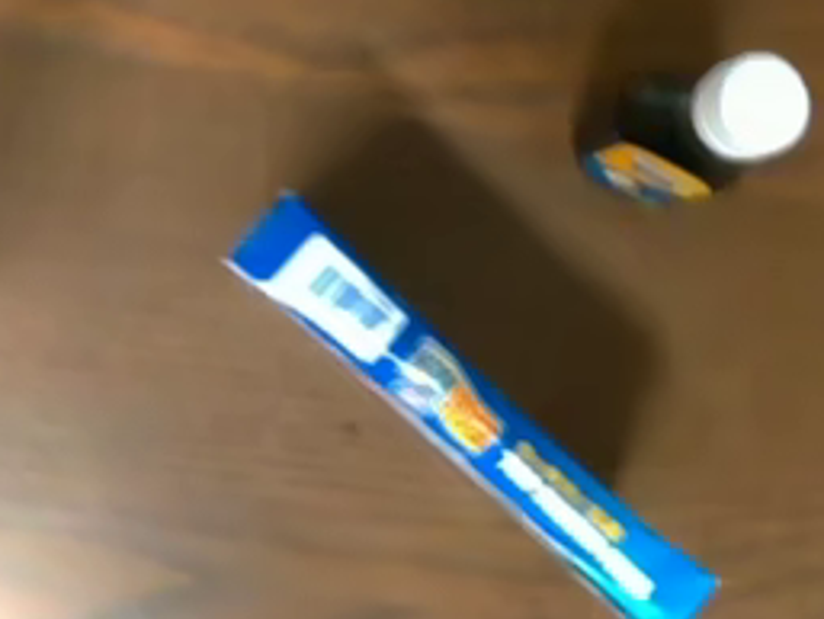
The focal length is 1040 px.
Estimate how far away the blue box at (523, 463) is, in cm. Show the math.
Actual size ≈ 16.4 cm
Edge pixels: (258, 227), (694, 615)
Size in pixels = √((694 − 258)² + (615 − 227)²) = 584 px
Depth = focal length × actual size / size in pixels = 1040 × 16.4 / 584 = 29.2 cm
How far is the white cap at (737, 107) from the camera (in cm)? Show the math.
Actual size ≈ 3.4 cm
Edge pixels: (694, 107), (809, 107)
Size in pixels = 809 − 694 = 115 px
Depth = focal length × actual size / size in pixels = 1040 × 3.4 / 115 = 30.7 cm
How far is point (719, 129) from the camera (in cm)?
31.0
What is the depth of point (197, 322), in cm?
37.4
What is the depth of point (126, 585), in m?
0.363
